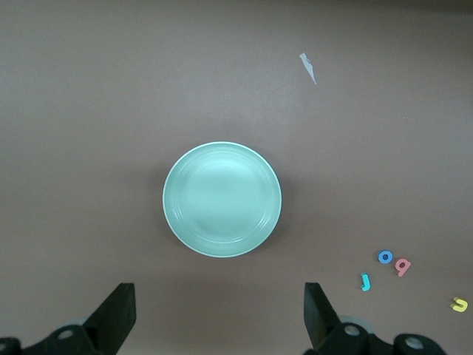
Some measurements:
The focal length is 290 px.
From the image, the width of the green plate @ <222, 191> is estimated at 19.9 cm.
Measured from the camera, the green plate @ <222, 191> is 49.7 cm away.
